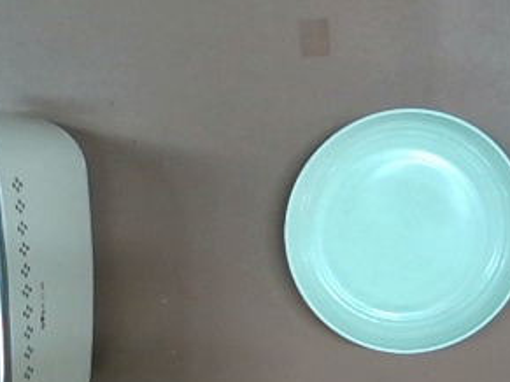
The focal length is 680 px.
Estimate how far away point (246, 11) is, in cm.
54.4
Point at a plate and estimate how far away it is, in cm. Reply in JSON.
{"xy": [407, 216], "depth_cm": 56.2}
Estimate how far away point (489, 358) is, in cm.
58.9
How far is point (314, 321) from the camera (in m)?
0.579
